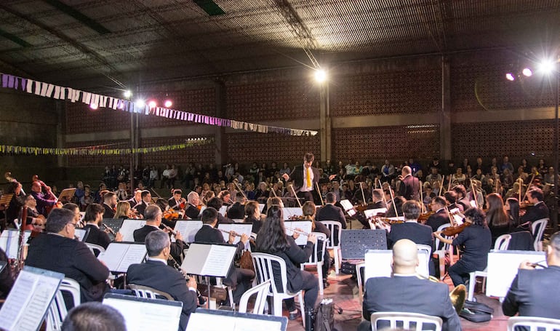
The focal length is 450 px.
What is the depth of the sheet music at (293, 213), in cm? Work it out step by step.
Opposite edges: (282, 214), (302, 211)
Physical size ≈ 36.1 cm
Apparent size = √((302 − 282)² + (214 − 211)²) = 20 px
Distance = focal length × physical size ÷ apparent size = 450 × 36.1 ÷ 20 = 812.2 cm
